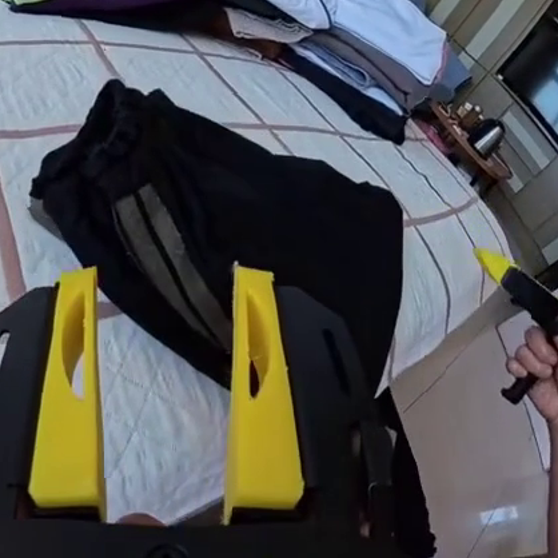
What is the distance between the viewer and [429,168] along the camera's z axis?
980 mm

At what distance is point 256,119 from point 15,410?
2.095ft

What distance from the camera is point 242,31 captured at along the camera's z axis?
0.743m

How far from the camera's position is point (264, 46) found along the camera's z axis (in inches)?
31.88

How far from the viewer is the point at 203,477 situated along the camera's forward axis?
0.312 m

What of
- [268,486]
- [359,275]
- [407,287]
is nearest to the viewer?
[268,486]

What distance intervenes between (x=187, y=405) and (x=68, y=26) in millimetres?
666

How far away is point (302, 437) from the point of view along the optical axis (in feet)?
0.251

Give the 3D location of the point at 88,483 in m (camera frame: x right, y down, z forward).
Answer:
(-0.032, 0.039, 0.056)

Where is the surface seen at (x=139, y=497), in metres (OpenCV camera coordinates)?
(-0.101, 0.179, 0.258)

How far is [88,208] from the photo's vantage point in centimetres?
29.7

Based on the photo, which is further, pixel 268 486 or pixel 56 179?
pixel 56 179

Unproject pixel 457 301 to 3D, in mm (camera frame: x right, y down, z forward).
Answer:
(350, 41, 714)

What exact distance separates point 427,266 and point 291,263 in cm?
36.3

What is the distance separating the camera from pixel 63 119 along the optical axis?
37.6 cm

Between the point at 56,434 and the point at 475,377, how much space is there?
2396mm

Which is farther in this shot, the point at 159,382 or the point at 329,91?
the point at 329,91

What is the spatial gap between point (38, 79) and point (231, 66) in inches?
16.94

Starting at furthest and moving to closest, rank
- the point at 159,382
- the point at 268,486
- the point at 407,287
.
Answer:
the point at 407,287 > the point at 159,382 > the point at 268,486

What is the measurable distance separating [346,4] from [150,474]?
3.240 ft

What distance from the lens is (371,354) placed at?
1.453 feet

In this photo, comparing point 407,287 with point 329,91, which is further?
point 329,91

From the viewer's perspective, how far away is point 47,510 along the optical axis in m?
0.051
